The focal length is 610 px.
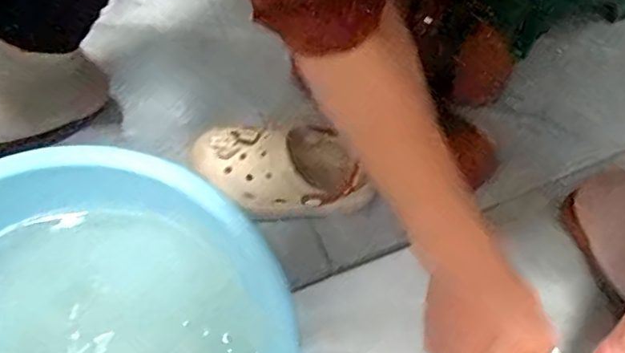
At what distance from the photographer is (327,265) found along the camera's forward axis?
0.56 meters

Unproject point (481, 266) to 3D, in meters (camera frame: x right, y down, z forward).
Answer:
(0.110, 0.059, 0.400)

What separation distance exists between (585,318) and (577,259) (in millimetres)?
55

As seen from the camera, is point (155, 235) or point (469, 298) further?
point (155, 235)

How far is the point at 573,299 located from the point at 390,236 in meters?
0.17

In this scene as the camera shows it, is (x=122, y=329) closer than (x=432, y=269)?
No

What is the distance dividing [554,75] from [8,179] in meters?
0.55

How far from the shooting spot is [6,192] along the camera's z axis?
46.9 centimetres

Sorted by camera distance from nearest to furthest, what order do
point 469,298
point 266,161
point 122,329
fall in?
point 469,298 < point 122,329 < point 266,161

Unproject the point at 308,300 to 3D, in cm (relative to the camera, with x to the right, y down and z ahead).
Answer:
(-0.3, 11.1, 54.7)

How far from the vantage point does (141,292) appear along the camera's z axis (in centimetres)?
49.2

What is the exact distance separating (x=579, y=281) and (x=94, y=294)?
427mm

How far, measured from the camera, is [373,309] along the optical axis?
0.56 m

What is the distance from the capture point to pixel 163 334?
1.595ft

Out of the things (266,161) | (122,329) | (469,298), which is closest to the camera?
(469,298)

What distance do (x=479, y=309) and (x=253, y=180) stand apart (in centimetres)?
23.2

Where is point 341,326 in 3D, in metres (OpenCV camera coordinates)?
(0.027, 0.136, 0.552)

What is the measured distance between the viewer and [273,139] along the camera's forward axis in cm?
54.0

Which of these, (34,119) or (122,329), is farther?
(34,119)

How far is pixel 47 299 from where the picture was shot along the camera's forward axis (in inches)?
19.25

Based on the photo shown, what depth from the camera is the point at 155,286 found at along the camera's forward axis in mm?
492

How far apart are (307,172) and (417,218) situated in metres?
0.13

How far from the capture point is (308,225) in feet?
1.83
